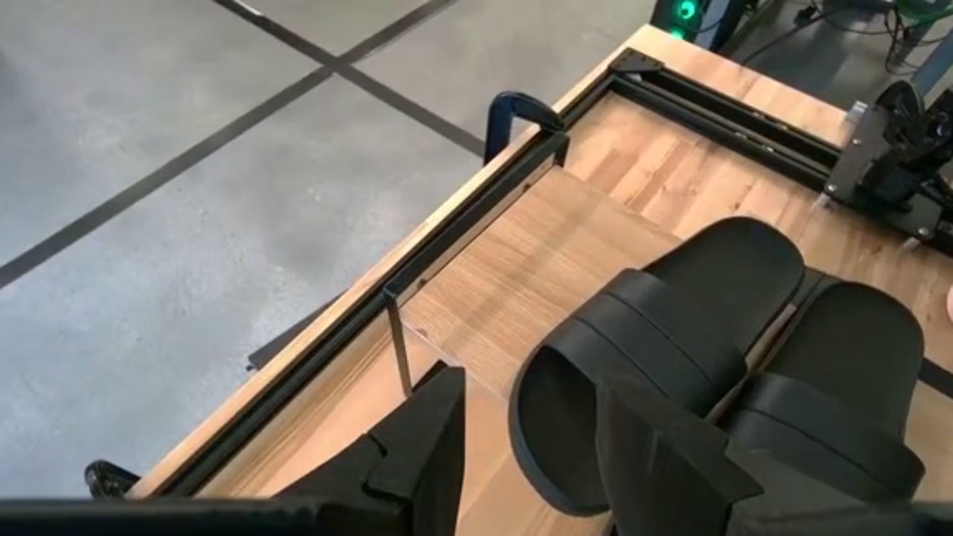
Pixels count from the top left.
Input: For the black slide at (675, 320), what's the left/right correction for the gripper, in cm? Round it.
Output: My estimate is 10 centimetres right.
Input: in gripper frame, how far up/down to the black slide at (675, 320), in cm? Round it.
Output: Move the gripper 6 centimetres down.
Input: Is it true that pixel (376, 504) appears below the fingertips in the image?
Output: Yes.
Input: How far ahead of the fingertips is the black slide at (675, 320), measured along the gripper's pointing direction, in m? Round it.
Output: About 0.19 metres.
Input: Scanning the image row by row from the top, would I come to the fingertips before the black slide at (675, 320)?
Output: No.
